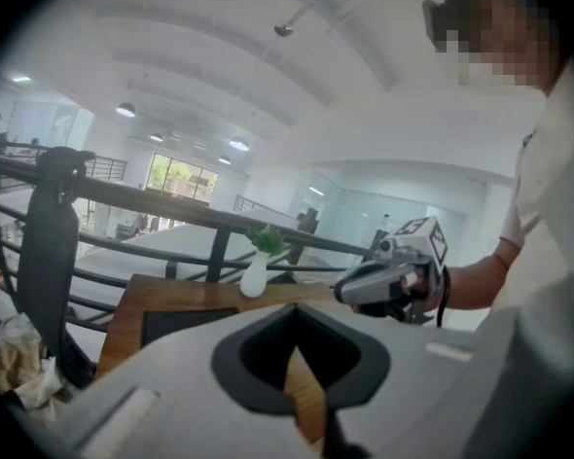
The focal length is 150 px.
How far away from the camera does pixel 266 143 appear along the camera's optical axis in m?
5.387

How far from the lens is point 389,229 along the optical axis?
3.203m

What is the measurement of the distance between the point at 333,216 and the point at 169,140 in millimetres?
7181

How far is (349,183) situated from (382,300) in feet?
15.562

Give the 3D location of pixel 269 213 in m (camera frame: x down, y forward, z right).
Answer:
(-0.285, 2.574, -0.316)

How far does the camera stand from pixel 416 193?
272.4 cm

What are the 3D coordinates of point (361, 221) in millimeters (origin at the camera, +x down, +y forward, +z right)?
(-241, 3888, 2105)

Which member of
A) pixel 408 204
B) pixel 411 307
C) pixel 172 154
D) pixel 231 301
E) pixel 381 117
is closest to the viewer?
pixel 411 307

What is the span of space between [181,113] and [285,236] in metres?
6.791

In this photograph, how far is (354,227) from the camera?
402.0 cm

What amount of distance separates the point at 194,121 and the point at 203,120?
0.641 metres

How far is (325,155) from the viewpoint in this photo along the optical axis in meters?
2.633

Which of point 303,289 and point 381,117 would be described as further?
point 381,117

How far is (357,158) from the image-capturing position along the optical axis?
6.618 feet

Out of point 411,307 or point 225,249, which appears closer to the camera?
point 411,307

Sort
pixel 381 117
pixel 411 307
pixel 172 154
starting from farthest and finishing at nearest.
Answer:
pixel 172 154
pixel 381 117
pixel 411 307

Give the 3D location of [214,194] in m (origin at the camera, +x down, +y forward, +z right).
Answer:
(-1.617, 6.210, -3.279)

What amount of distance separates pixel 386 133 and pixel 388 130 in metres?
0.056

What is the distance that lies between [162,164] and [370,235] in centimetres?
859.5

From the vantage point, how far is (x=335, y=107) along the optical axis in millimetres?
2641

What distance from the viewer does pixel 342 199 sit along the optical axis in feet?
14.922

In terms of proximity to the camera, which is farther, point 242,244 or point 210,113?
point 210,113

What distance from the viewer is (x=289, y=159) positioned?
3738 mm
